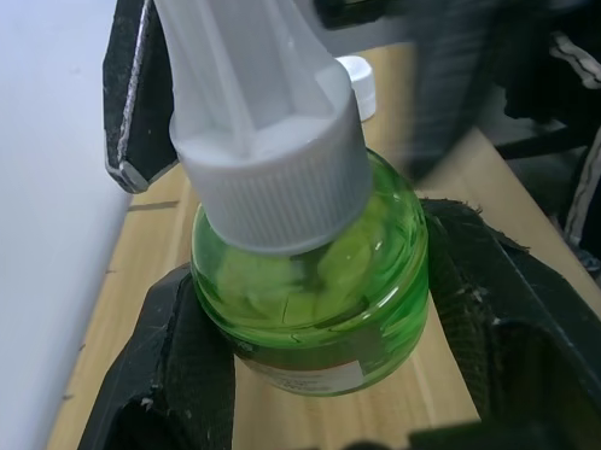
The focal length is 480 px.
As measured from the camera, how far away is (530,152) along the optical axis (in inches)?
33.97

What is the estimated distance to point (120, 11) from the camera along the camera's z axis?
76mm

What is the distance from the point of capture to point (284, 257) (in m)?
0.070

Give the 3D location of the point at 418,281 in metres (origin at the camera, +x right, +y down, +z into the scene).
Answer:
(0.019, 0.009, 0.078)

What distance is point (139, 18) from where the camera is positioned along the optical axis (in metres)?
0.072

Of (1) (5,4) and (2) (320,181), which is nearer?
(2) (320,181)

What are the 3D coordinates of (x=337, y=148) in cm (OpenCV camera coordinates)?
(0.5, -1.0, 6.3)

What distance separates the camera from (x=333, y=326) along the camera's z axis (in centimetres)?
7.2

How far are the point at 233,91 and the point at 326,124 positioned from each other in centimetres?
1.3

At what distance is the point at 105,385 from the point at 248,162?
37 millimetres

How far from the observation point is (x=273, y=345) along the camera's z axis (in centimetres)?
7.4

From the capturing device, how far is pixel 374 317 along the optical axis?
0.243 feet

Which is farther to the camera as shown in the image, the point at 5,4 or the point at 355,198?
the point at 5,4

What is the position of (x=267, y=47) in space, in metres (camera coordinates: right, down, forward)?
(-0.004, -0.022, 0.059)

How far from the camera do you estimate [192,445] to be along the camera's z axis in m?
0.065

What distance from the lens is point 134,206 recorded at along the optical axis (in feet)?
1.456

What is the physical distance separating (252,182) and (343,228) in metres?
0.016

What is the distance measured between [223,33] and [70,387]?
294mm

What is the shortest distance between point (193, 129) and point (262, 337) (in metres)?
0.033

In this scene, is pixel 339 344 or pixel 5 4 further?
pixel 5 4
